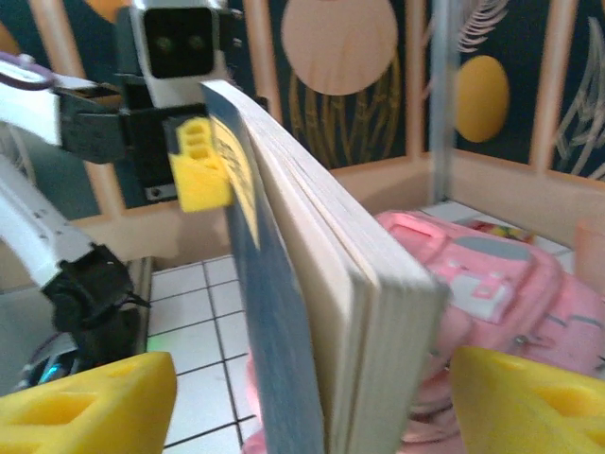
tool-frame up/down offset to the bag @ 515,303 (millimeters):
down by 200
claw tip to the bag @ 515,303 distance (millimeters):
430
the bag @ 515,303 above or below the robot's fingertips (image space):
above
